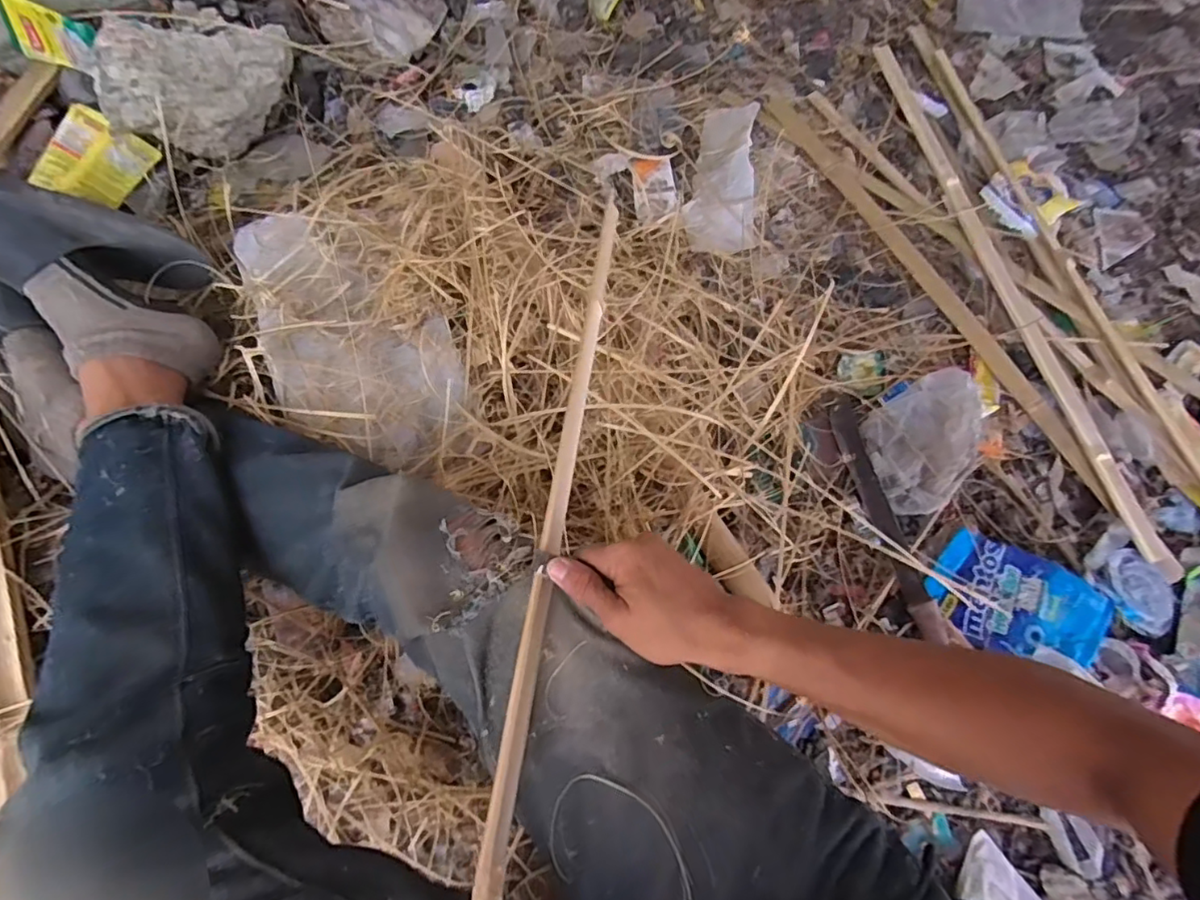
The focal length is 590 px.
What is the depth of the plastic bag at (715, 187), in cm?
91.9
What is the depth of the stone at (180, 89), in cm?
79.2
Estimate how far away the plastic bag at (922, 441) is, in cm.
79.3
